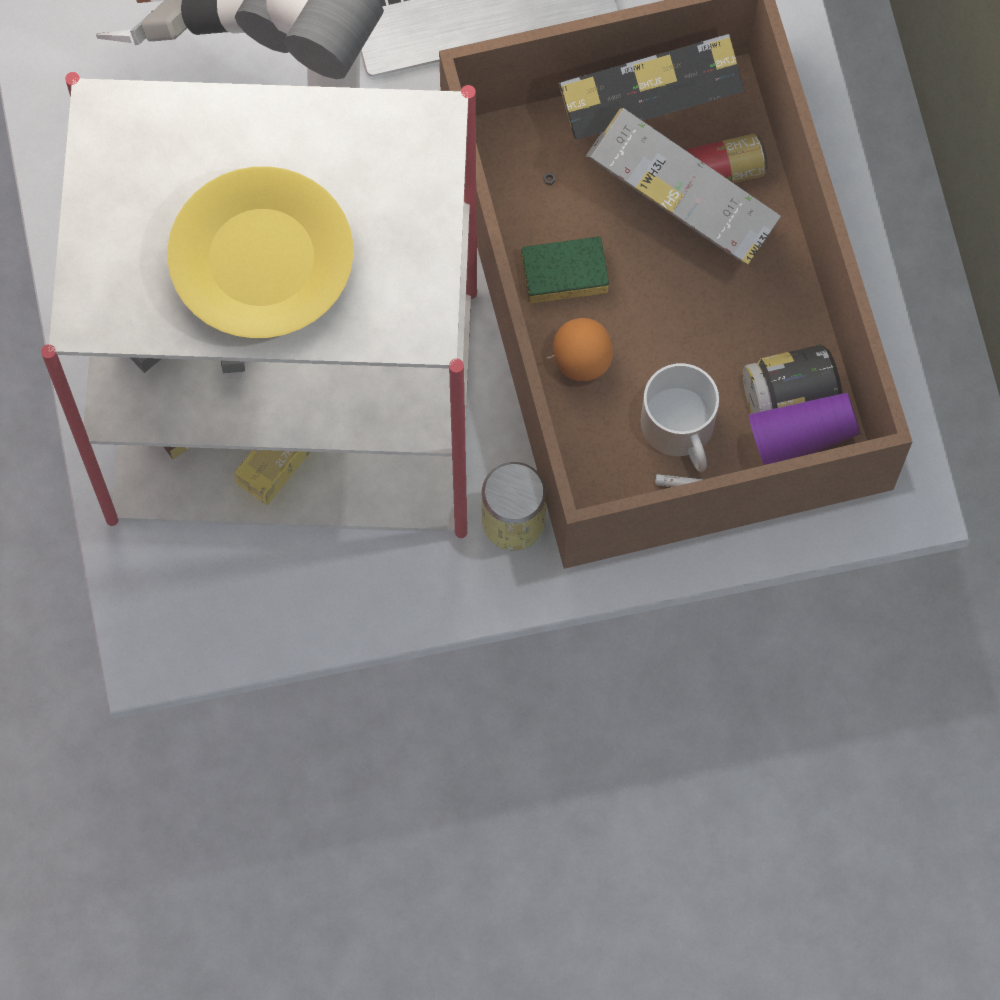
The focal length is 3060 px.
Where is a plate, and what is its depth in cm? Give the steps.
Pixel: (260, 252)
Endpoints: (167, 252), (352, 252)
Size in the image = 352 - 167 = 185 px
Physical size ≈ 18.6 cm
Depth = focal length × physical size / size in the image = 3060 × 18.6 / 185 = 307.7 cm
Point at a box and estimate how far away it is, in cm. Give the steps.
Pixel: (683, 186)
Endpoints: (604, 132), (763, 241)
Size in the image = √((763 - 604)² + (241 - 132)²) = 193 px
Physical size ≈ 22.1 cm
Depth = focal length × physical size / size in the image = 3060 × 22.1 / 193 = 350.4 cm
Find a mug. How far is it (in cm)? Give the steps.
Pixel: (680, 411)
Endpoints: (670, 455), (688, 364)
Size in the image = √((688 - 670)² + (455 - 364)²) = 93 px
Physical size ≈ 10.9 cm
Depth = focal length × physical size / size in the image = 3060 × 10.9 / 93 = 358.6 cm
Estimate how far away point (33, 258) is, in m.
3.68
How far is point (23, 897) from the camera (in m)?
4.07
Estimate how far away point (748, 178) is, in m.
3.68
